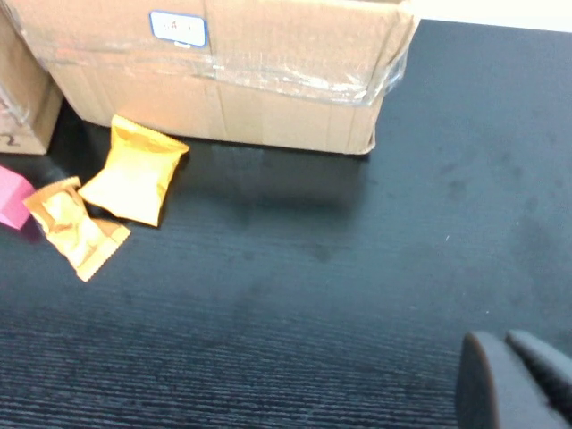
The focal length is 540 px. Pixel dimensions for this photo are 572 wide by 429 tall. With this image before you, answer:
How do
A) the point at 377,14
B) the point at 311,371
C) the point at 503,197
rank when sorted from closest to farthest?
the point at 377,14, the point at 311,371, the point at 503,197

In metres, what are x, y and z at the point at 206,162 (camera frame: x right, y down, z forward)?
(-0.075, -0.062, 0.527)

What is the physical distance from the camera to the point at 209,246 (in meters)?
0.486

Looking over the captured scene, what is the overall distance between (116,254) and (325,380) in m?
0.211

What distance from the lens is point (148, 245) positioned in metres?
0.485

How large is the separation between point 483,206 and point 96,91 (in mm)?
368

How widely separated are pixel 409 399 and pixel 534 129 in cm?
30.6

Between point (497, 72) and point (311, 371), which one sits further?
point (497, 72)

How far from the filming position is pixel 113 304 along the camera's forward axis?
1.507ft

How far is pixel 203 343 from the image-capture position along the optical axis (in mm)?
445

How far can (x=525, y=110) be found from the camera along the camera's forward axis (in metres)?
0.563

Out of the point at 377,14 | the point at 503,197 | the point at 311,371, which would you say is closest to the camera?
the point at 377,14

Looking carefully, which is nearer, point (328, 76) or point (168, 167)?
point (328, 76)

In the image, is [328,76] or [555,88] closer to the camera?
[328,76]

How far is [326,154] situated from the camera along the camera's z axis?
0.534 metres

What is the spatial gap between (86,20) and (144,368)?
268 millimetres

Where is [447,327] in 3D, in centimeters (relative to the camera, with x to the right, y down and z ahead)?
(13.6, 8.5, 45.6)

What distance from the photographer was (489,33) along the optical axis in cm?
61.0

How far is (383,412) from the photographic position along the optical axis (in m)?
0.424

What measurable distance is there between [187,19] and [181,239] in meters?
0.190

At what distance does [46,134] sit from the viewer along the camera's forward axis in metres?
0.521

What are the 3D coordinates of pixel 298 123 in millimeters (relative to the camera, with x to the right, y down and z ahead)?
(13, -93, 491)

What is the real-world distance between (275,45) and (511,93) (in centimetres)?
30.0
